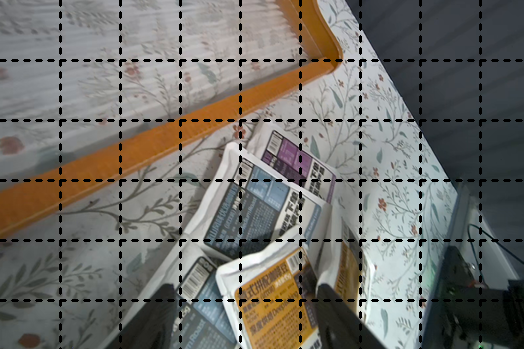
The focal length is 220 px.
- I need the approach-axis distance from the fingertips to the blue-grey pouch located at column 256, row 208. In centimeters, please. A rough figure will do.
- Roughly 10 cm.
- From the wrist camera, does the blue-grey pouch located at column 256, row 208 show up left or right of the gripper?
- Going by the photo, right.
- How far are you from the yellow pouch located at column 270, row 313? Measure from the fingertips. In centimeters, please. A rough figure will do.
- That's about 9 cm.
